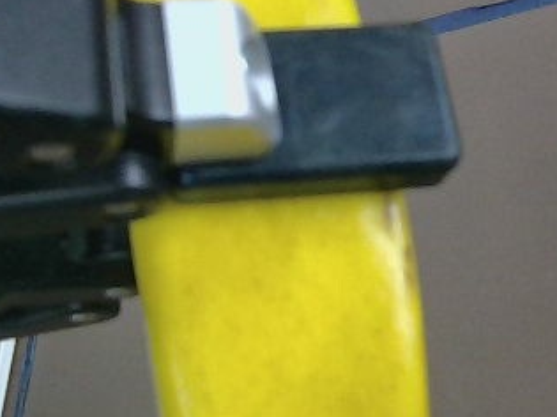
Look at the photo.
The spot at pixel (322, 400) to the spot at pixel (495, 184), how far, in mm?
262 mm
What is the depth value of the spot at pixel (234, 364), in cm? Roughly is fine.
10 cm
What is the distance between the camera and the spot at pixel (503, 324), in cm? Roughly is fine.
32 cm
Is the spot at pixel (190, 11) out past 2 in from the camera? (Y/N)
Y
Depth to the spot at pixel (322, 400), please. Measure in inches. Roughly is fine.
4 in
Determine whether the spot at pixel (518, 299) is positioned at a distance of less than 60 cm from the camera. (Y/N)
Y
